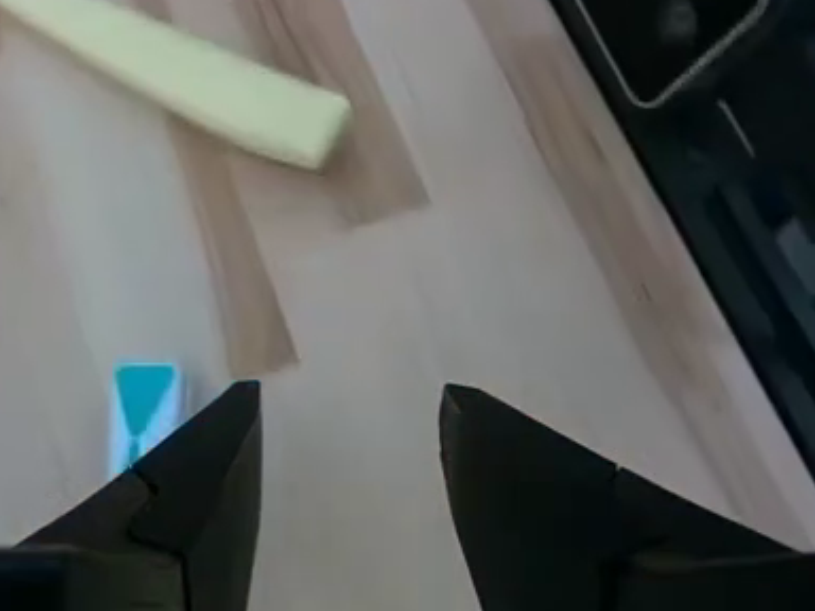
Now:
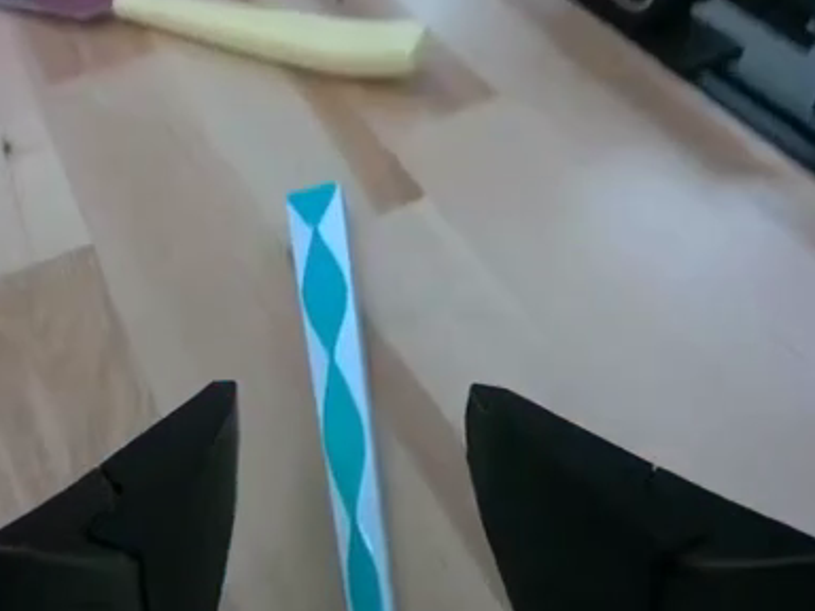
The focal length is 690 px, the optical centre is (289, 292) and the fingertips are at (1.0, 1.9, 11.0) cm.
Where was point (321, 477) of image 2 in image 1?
out of view
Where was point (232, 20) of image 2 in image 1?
[112, 36]
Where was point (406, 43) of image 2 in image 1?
[323, 129]
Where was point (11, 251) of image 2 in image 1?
out of view
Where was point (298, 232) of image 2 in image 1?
[118, 429]
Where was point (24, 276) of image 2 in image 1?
out of view
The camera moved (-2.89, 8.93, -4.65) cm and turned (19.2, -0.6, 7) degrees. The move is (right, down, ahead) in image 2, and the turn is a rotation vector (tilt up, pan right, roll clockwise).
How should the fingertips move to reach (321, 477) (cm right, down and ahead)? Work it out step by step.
In image 1: out of view, so can't triangulate
Estimated depth ~ 13.9 cm
Right of the camera = (x - centre x) * depth / focal length = (321 - 289) * 13.9 / 690 = 0.6 cm
Down from the camera = (y - centre y) * depth / focal length = (477 - 292) * 13.9 / 690 = 3.7 cm
From the fingertips = (right, down, depth) - fingertips = (0.6, 3.7, 13.9) - (1.0, 1.9, 11.0) = (-0.4, 1.8, 2.9) cm
Between the fingers? no
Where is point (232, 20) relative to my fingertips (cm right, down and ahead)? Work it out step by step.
In image 1: (112, 36)
Lens distortion: small
With the camera's turn undone = (112, 36) rotated by (-19.2, 0.6, -7) degrees = (115, 299)
Shift in y = 299 - 20 = 279 px
Pixels from centre = 299 - 292 = 7 px
Depth = (focal length * move down - pixels from centre * move ahead) / shift = (690 * 8.93 - 7 * (-4.65)) / 279 = (6161.7 - (-32.55)) / 279 = 6194.25 / 279 = 22.2 cm
Right of the camera = (x - centre x) * depth / focal length = (232 - 289) * 22.2 / 690 = -1.8 cm
Down from the camera = (y - centre y) * depth / focal length = (20 - 292) * 22.2 / 690 = -8.8 cm
From the fingertips = (right, down, depth) - fingertips = (-1.8, -8.8, 22.2) - (1.0, 1.9, 11.0) = (-2.8, -10.7, 11.2) cm
Between the fingers? no
